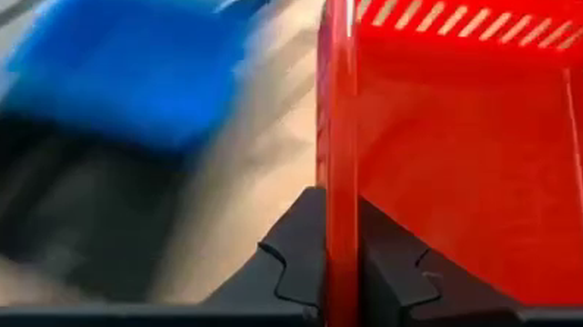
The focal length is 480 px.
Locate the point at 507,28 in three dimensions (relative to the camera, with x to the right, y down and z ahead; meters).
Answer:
(0.084, -0.052, 0.180)

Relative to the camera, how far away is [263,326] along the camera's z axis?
0.04 m

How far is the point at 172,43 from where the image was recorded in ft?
1.47

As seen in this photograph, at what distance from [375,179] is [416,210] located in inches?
0.74

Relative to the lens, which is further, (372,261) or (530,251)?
(530,251)

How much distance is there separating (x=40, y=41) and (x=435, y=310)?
42.4 centimetres

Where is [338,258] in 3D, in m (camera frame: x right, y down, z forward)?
(0.008, 0.016, 0.080)

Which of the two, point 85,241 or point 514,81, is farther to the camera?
point 85,241

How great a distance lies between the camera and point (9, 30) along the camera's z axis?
1774 millimetres

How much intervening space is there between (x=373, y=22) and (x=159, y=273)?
31.5 cm

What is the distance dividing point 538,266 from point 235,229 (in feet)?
1.01

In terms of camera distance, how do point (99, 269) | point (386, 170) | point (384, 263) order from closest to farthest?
point (384, 263)
point (386, 170)
point (99, 269)

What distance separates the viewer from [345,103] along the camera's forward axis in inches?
3.49

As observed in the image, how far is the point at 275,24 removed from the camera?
57.4cm

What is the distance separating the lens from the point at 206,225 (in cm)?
44.6

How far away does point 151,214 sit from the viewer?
43.7 cm

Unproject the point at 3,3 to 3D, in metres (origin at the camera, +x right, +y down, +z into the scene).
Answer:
(-1.145, -0.636, 1.839)

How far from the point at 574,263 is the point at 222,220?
321 mm

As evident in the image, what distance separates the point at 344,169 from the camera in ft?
0.28

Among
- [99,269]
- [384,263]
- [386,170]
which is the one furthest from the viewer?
[99,269]

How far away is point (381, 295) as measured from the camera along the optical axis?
68mm

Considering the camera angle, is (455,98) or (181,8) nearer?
(455,98)

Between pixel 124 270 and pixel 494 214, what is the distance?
327mm
